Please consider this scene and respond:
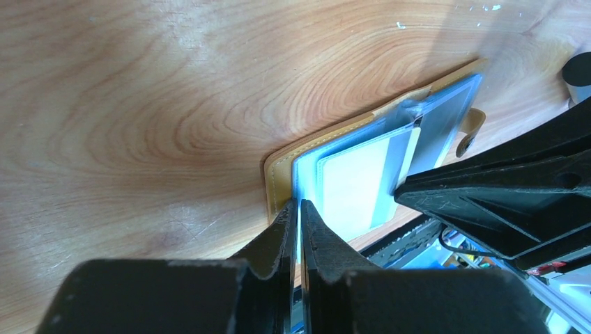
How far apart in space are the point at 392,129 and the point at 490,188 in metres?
0.061

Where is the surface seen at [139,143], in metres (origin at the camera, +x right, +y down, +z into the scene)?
(-0.046, -0.007, 0.085)

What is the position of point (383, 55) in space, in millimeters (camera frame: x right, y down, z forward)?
(35, -48, 126)

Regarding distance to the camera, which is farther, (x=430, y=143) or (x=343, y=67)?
(x=430, y=143)

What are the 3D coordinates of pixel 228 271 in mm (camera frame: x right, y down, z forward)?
(-8, 11, 33)

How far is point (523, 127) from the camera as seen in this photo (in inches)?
15.57

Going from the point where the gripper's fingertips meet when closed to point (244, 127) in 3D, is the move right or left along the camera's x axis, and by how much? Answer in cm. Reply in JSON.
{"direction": "left", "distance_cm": 1.8}

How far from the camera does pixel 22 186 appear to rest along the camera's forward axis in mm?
73

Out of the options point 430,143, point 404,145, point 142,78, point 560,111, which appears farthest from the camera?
point 560,111

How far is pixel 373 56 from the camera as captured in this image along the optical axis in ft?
0.402

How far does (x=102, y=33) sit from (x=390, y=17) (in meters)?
0.096

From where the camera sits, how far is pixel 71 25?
0.060m

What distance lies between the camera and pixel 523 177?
15.0 centimetres

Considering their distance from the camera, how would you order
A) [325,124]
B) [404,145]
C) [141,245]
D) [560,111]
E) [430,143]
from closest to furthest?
[141,245] → [325,124] → [404,145] → [430,143] → [560,111]

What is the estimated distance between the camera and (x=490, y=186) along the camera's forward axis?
0.512ft

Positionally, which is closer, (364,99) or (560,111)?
(364,99)

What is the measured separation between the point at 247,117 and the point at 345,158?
58 mm

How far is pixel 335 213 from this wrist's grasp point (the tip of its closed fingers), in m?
0.034

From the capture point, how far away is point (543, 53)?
0.253m

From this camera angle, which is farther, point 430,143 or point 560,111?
point 560,111

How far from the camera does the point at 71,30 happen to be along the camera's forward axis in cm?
6.1

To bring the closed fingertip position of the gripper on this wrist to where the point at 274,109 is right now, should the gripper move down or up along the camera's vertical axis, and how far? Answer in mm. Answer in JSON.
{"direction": "up", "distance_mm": 39}

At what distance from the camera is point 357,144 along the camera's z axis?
14.5 cm

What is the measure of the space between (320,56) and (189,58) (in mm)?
46

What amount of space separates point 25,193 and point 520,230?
0.215 meters

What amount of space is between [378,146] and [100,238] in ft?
0.398

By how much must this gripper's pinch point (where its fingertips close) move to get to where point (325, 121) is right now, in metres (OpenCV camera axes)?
(0.012, -0.038, -0.019)
